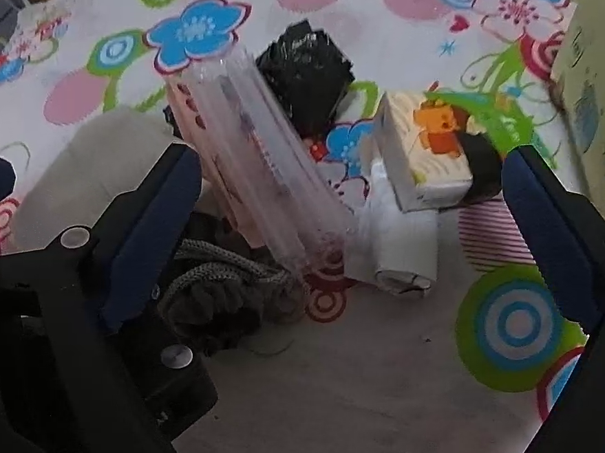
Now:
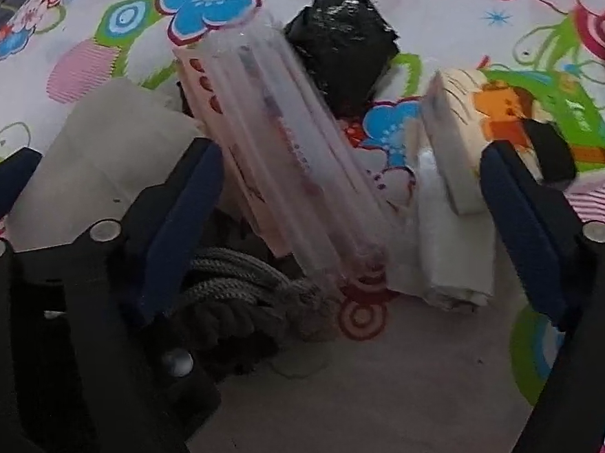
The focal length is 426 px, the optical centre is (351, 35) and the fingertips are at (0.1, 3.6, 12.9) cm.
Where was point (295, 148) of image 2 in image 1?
[268, 159]
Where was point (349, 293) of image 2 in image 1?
[313, 283]
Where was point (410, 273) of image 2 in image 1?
[364, 264]
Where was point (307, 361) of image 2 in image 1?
[277, 341]
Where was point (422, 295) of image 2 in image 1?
[375, 282]
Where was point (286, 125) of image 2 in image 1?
[260, 139]
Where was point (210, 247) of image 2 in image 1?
[196, 240]
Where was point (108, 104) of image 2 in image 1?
[107, 126]
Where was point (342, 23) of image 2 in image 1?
[303, 54]
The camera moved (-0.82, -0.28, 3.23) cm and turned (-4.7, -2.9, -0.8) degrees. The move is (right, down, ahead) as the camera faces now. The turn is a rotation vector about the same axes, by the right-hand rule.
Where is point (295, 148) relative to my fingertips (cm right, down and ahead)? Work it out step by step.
Match in image 1: (268, 159)
Lens distortion: too large to triangulate
Estimated depth ≈ 13.7 cm
Right of the camera = (x − centre x) × depth ÷ focal length = (295 − 351) × 13.7 ÷ 426 = -1.8 cm
Down from the camera = (y − centre y) × depth ÷ focal length = (148 − 35) × 13.7 ÷ 426 = 3.6 cm
From the fingertips = (right, down, depth) − fingertips = (-1.8, 3.6, 13.7) − (0.1, 3.6, 12.9) = (-1.9, 0.0, 0.8) cm
Would the fingertips close on that exact spot? maybe
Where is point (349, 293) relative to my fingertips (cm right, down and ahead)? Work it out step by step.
Match in image 1: (313, 283)
Lens distortion: large, but it mostly cancels out here
Corrected for the turn = (313, 283) rotated by (4.7, 2.9, 0.8) degrees = (333, 237)
Disparity in y = 237 − 293 = -56 px
Pixels from centre = 237 − 35 = 202 px
Depth = (focal length × move down − pixels from centre × move ahead) ÷ disparity = (426 × (-0.28) − 202 × 3.23) ÷ (-56) = (-119.28 − 652.46) ÷ (-56) = -771.74 ÷ (-56) = 13.8 cm
Right of the camera ≈ -0.1 cm
Down from the camera ≈ 9.7 cm
From the fingertips = (right, down, depth) − fingertips = (-0.1, 9.7, 13.8) − (0.1, 3.6, 12.9) = (-0.2, 6.1, 0.9) cm
Would the fingertips close on that exact spot? no
